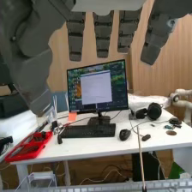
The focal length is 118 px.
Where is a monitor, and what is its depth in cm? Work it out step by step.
Position in the image: (97, 87)
Edges: (68, 89), (126, 85)
Size in the image = sqrt((126 - 68)^2 + (89 - 85)^2) = 58 px
Actual size ≈ 53.4 cm
Distance from the camera = focal length * actual size / size in the image = 118 * 53.4 / 58 = 108.6 cm
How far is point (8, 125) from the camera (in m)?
1.012
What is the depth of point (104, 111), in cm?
103.9
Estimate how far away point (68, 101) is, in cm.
111.9
